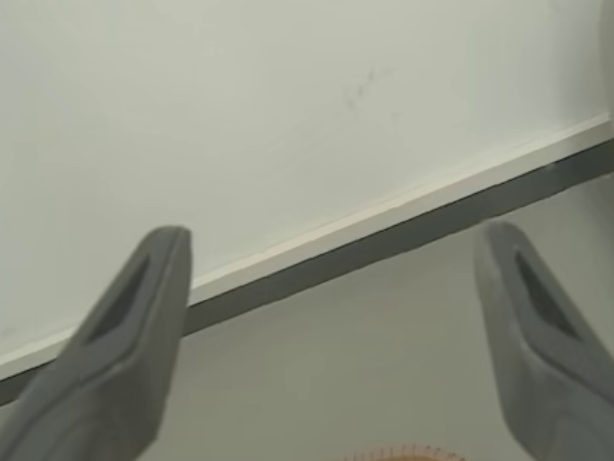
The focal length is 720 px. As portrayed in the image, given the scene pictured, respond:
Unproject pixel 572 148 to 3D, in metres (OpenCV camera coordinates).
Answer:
(0.260, -0.081, 0.678)

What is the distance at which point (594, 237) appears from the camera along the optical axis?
2.178 ft

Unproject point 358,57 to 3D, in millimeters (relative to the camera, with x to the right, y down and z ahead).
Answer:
(46, -154, 629)

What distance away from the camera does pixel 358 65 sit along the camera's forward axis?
24.96 inches

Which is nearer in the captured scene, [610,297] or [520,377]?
[520,377]

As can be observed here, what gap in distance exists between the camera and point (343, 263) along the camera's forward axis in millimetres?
775

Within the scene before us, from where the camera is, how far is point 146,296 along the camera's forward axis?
99 millimetres

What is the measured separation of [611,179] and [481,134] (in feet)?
0.479

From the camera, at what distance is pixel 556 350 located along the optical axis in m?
0.089

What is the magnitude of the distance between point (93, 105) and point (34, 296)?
0.254 meters

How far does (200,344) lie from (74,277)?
155 mm

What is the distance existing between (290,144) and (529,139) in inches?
9.21

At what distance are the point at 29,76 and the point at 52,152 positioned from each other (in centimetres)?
7.8

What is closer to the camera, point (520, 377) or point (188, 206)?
point (520, 377)

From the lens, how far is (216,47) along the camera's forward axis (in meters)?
0.623

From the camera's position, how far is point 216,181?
0.709 meters

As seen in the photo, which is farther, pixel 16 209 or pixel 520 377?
pixel 16 209

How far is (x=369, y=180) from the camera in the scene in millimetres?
709

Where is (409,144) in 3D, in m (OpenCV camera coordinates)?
(0.099, -0.084, 0.684)

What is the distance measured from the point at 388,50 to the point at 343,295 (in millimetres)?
273

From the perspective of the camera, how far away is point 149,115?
26.10 inches
